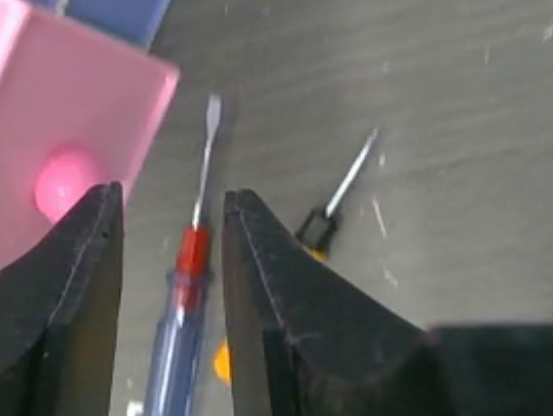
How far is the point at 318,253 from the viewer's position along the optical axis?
1.174 feet

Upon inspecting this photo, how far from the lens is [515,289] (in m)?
0.344

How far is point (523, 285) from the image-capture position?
343 mm

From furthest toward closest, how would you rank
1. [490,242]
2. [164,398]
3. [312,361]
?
[164,398] > [490,242] > [312,361]

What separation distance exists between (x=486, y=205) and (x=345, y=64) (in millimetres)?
88

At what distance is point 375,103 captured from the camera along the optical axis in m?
0.366

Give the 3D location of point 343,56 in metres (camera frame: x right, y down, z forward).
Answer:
(0.030, -0.070, 0.371)

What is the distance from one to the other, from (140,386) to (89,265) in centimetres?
31.2

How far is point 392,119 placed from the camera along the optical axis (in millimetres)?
363

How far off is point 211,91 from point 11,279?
30.5cm

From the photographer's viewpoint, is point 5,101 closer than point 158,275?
Yes

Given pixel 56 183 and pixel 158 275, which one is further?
pixel 158 275

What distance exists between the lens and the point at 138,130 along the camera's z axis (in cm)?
21.7

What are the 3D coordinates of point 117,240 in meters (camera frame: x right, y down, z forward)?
(-0.027, 0.005, 0.136)

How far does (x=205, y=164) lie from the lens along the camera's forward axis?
391 millimetres

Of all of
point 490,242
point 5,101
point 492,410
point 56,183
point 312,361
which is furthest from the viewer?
point 490,242

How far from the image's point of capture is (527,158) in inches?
13.53

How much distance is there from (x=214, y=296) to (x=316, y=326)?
307 mm

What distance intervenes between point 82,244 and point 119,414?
314 mm

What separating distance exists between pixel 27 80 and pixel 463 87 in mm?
230

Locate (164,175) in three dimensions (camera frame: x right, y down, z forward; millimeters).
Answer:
(-56, -17, 400)

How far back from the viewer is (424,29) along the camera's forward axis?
0.359 meters

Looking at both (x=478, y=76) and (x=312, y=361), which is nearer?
(x=312, y=361)
